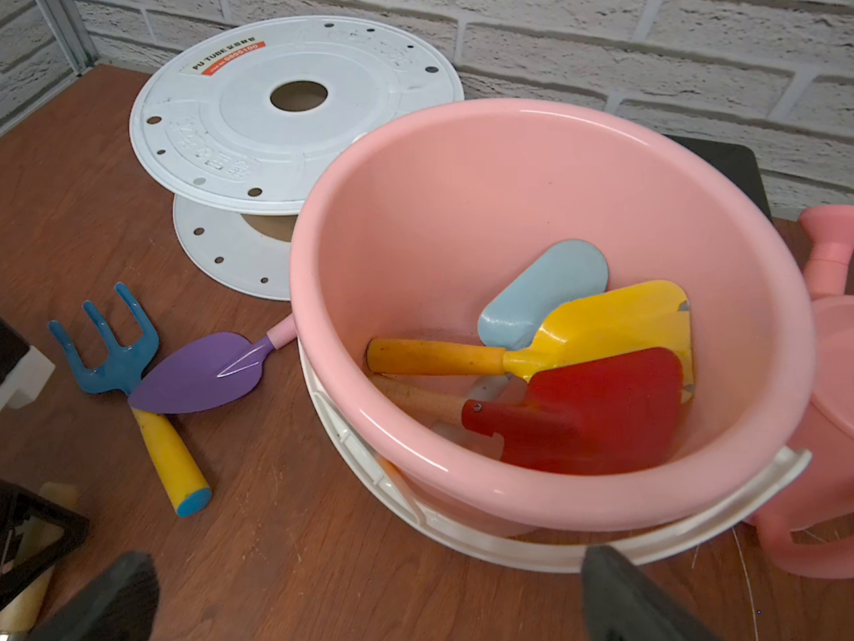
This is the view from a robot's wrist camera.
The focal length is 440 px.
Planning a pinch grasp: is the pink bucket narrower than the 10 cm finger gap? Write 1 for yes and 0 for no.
0

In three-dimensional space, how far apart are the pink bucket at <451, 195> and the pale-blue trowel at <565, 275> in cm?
9.1 cm

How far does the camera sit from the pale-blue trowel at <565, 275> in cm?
29.4 cm

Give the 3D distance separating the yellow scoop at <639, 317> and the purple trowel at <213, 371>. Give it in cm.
30.7 cm

